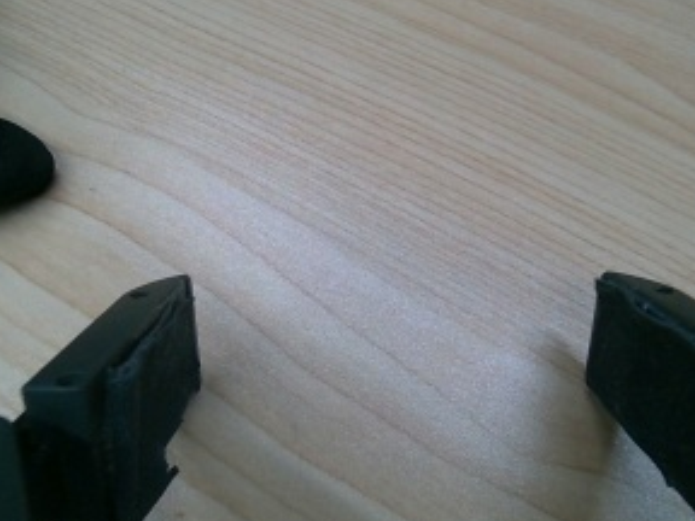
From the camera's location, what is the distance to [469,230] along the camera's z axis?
0.12 m

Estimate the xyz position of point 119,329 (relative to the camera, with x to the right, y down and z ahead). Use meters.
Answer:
(-0.031, 0.009, 0.071)

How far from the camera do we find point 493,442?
0.318ft

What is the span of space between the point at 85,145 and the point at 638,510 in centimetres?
14.4

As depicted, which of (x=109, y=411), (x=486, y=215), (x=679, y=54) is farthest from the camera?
(x=679, y=54)

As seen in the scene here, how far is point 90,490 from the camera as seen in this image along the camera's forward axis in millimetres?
60

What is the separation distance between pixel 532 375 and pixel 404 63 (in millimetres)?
92

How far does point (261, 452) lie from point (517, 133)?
3.86 inches

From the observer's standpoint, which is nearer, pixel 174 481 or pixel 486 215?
pixel 174 481

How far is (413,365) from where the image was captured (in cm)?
10.4

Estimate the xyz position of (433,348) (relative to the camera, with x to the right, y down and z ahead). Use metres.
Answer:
(0.017, 0.018, 0.106)

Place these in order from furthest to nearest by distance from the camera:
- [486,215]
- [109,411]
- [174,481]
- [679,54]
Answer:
[679,54] → [486,215] → [174,481] → [109,411]

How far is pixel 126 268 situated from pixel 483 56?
111 mm

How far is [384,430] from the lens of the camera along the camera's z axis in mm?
98

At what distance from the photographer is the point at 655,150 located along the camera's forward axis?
0.433 feet

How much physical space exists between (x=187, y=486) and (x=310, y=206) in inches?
2.53

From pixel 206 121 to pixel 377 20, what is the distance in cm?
6.1

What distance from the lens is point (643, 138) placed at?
134 millimetres

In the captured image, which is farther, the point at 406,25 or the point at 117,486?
the point at 406,25

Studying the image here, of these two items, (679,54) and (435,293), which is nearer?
(435,293)

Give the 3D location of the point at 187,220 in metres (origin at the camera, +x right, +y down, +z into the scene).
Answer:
(-0.037, -0.009, 0.121)

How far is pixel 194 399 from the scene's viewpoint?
0.10m

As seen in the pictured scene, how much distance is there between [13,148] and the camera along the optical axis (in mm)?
118
